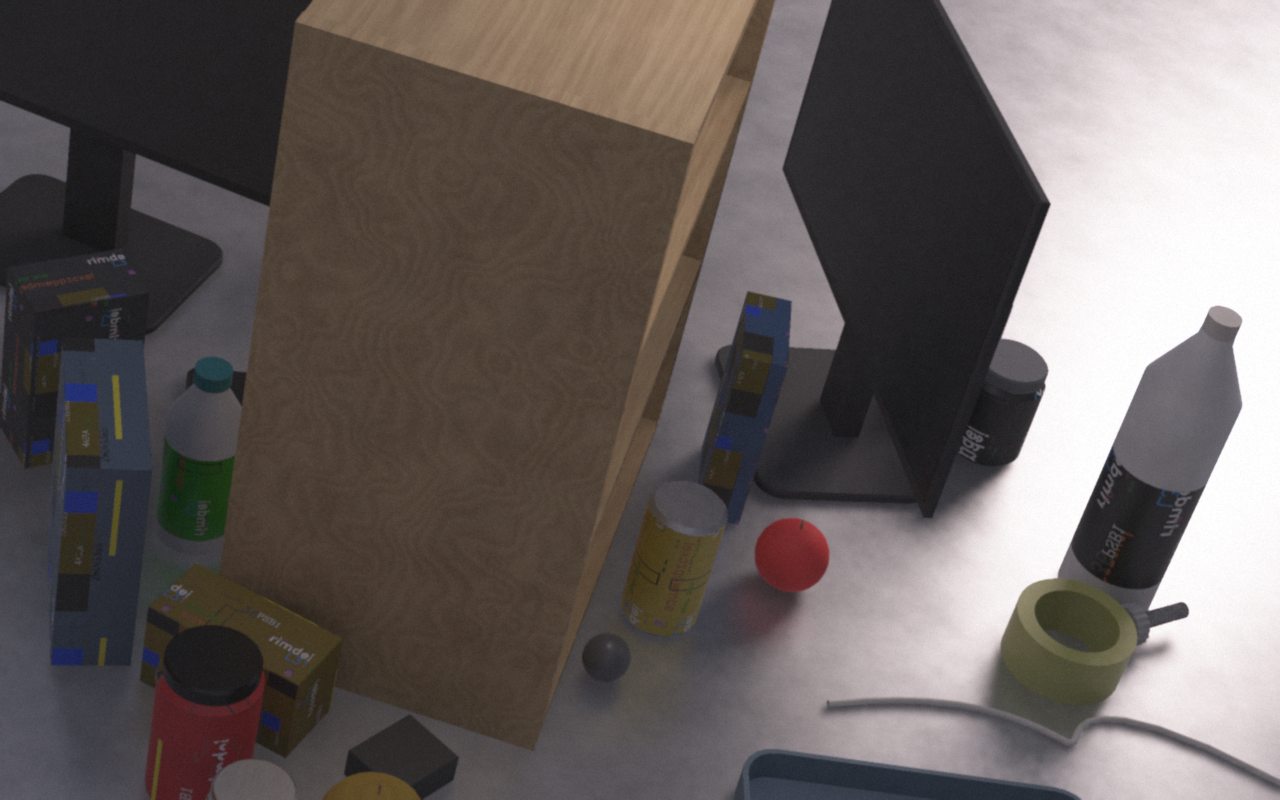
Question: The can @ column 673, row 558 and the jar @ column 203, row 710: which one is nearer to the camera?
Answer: The jar

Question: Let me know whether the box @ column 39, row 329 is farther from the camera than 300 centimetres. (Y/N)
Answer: N

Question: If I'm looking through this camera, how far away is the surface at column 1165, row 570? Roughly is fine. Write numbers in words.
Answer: Two hundred eleven centimetres

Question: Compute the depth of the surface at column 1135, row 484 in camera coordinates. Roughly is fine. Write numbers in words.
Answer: Two hundred four centimetres

